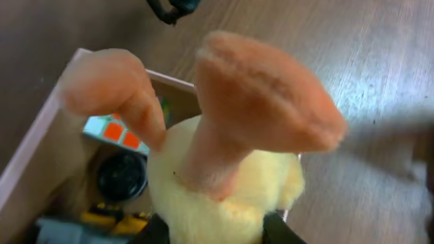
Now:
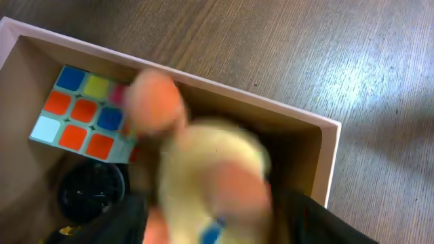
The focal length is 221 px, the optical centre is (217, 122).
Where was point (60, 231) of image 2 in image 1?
[97, 206]
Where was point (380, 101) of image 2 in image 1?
[360, 113]
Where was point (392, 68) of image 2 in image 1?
[371, 85]
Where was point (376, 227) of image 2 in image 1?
[353, 218]
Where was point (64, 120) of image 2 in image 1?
[108, 119]
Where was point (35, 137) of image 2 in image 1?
[87, 131]
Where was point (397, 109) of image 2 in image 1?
[375, 120]
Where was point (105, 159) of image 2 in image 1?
[136, 149]
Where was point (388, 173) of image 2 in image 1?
[366, 173]
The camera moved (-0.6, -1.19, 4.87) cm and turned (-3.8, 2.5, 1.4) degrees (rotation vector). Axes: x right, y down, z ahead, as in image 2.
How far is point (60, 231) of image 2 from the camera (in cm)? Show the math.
Match in image 1: (97, 206)
Lens distortion: small
Without the rotation = (97, 206) rotated by (3.8, -2.5, -1.4) degrees = (89, 194)
Shift in y = 194 − 231 = -37 px
Pixels from centre = 194 − 122 = 72 px
Depth = (focal length × move down − pixels from centre × move ahead) / shift = (221 × (-1.19) − 72 × 4.87) / (-37) = (-262.99 − 350.64) / (-37) = -613.63 / (-37) = 16.6 cm
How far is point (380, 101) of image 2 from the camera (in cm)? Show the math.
Match in image 1: (360, 113)
Lens distortion: small
Without the rotation = (360, 113) rotated by (3.8, -2.5, -1.4) degrees = (347, 95)
Shift in x = 347 − 380 = -33 px
Pixels from centre = 347 − 217 = 130 px
Depth = (focal length × move right − pixels from centre × move ahead) / shift = (221 × (-0.6) − 130 × 4.87) / (-33) = (-132.6 − 633.1) / (-33) = -765.7 / (-33) = 23.2 cm
